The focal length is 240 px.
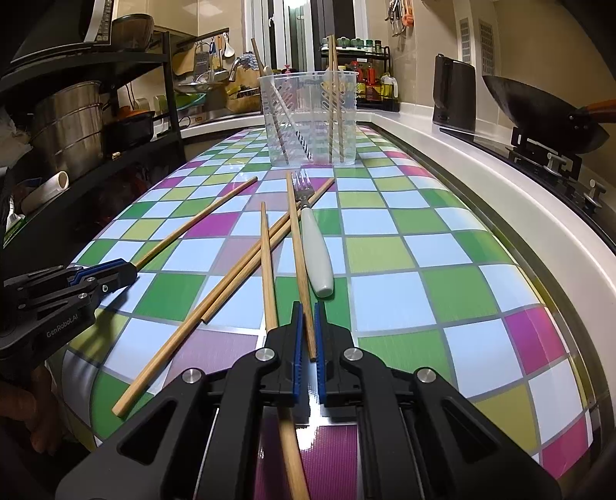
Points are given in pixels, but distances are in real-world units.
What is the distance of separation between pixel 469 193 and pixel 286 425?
30.5 centimetres

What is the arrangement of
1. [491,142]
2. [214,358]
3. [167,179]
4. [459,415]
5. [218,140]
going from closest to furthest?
[459,415] < [214,358] < [167,179] < [491,142] < [218,140]

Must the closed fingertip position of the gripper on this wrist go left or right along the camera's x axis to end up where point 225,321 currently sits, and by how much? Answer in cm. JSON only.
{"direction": "left", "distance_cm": 5.0}

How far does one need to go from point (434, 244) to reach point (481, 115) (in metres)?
0.99

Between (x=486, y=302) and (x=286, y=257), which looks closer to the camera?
(x=486, y=302)

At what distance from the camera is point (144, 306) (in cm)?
13.8

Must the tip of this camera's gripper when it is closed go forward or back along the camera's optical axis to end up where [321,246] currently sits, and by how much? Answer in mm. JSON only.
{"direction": "forward", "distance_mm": 38}

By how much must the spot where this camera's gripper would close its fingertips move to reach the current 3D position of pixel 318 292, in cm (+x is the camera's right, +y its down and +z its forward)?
(0.5, -1.3, 1.0)

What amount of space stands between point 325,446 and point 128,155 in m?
0.88

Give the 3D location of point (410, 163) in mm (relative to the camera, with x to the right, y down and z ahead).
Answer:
(170, -147, 347)

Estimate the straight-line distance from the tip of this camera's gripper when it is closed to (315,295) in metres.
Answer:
0.02

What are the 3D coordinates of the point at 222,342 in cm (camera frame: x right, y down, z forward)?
(-4.7, 5.0, 11.9)

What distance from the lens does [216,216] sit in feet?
0.78

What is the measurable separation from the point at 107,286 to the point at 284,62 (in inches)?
63.96

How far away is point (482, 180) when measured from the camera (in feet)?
0.68

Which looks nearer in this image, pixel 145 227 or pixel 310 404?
pixel 310 404

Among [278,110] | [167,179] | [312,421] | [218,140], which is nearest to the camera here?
[312,421]

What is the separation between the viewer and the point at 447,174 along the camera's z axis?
295mm

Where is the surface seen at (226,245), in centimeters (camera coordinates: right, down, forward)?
(-6.9, -0.6, 19.3)

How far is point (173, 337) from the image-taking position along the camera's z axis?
11.4 centimetres

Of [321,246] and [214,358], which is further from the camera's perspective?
[321,246]

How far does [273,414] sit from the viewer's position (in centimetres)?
8.7

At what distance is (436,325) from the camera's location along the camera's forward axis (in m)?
0.12

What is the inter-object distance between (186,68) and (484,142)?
5.484 ft

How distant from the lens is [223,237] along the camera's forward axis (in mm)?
203

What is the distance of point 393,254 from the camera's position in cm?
17.2

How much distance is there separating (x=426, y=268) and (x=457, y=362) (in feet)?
0.25
